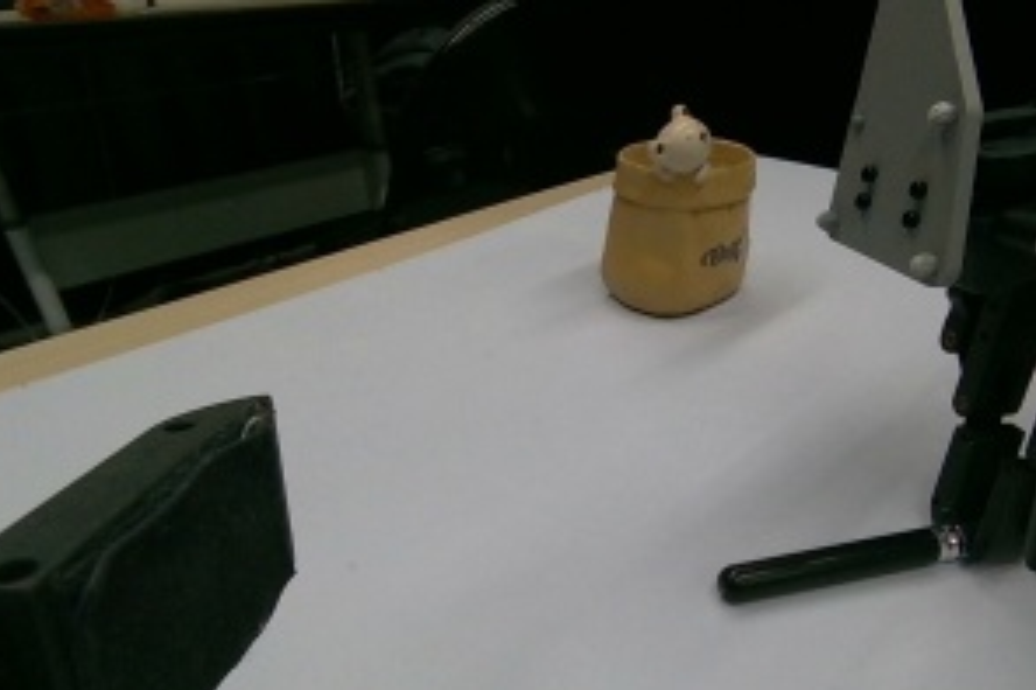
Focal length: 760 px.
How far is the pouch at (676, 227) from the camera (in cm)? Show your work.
Physical size ≈ 7.3 cm
Edge pixels: (610, 227), (747, 227)
Size in the image = 747 - 610 = 137 px
Depth = focal length · physical size / size in the image = 760 · 7.3 / 137 = 40.5 cm
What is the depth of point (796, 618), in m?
0.237
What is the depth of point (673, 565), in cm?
25.8
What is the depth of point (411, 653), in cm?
22.7
